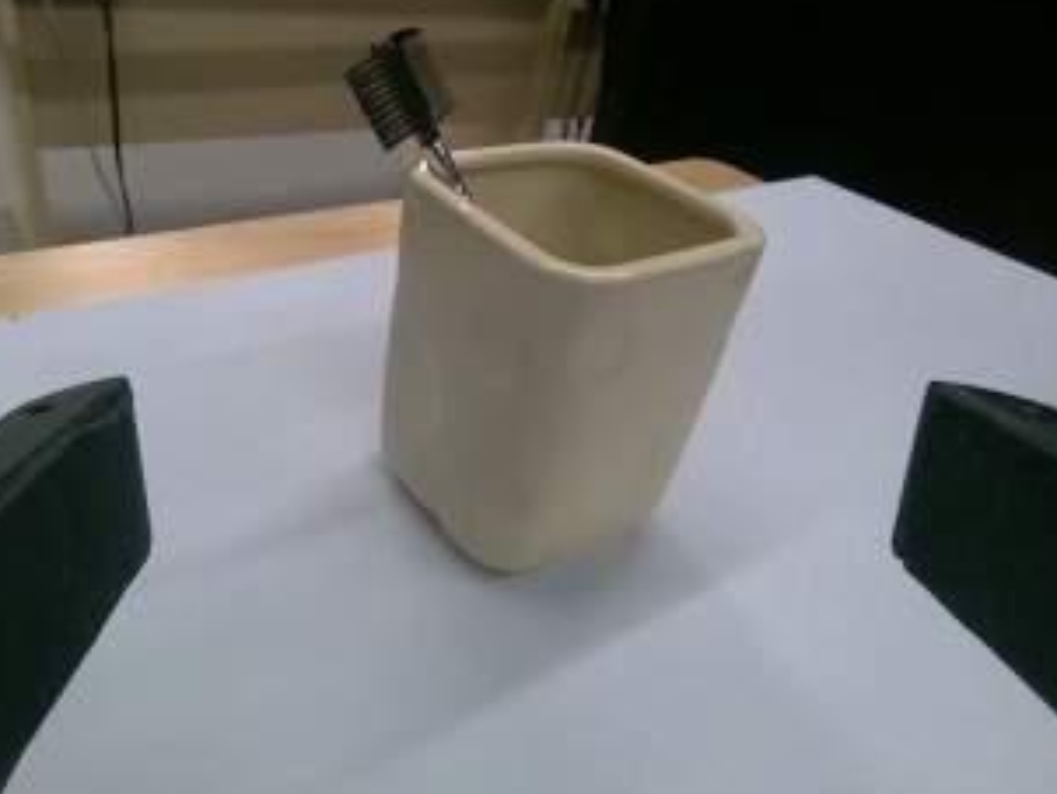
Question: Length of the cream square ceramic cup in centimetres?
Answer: 13.3 cm.

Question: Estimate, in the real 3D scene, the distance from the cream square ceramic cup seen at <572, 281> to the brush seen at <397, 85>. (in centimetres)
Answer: 7.6 cm.

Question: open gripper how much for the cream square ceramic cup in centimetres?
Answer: 9.5 cm.

